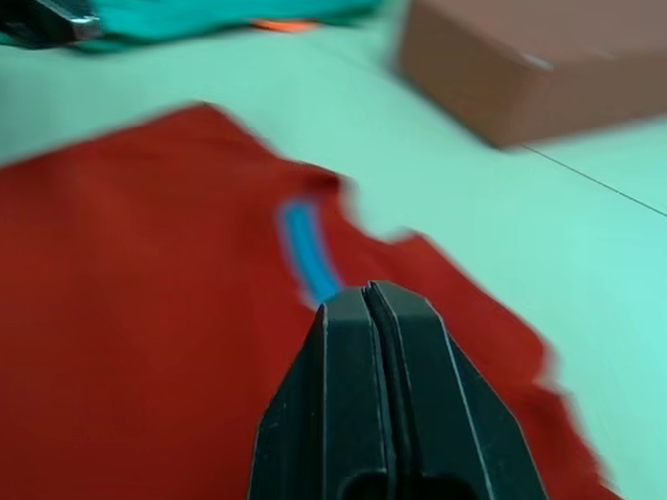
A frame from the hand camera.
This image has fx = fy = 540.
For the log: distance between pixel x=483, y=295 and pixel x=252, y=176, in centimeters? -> 10.9 centimeters
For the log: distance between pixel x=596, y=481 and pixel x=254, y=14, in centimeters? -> 35.9 centimeters
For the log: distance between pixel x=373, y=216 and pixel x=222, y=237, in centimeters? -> 6.6 centimeters
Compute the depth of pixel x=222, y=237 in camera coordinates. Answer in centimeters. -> 20.5 centimeters
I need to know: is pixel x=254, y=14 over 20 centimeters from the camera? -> Yep
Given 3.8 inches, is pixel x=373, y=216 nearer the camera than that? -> Nope
